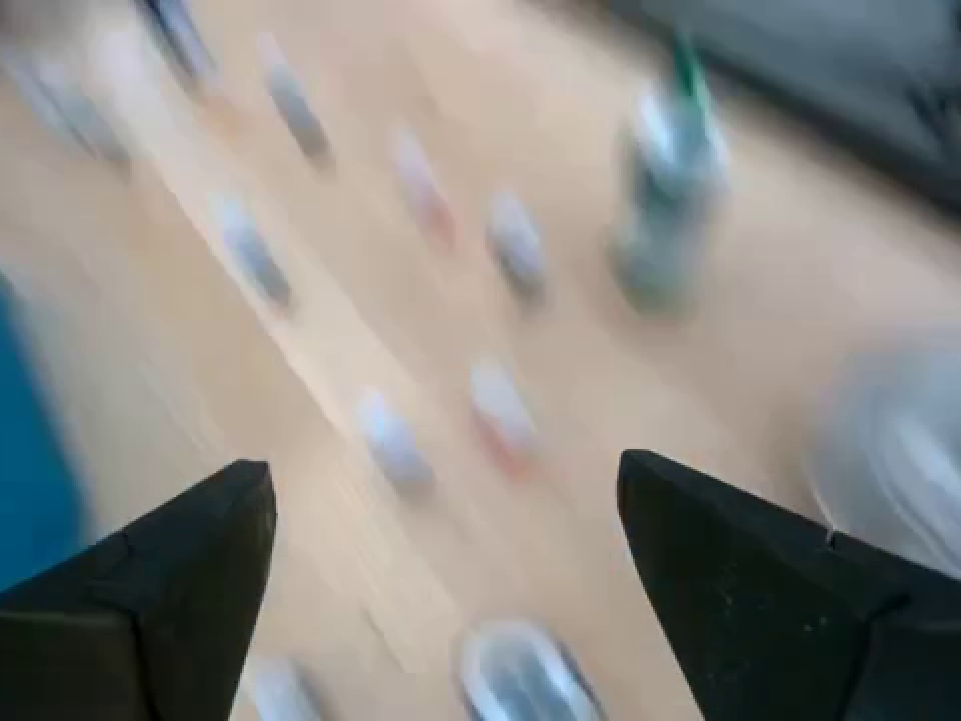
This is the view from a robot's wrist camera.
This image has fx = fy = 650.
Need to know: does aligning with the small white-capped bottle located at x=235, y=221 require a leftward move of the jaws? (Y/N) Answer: Y.
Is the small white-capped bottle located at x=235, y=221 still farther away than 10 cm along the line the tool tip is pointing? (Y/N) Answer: Y.
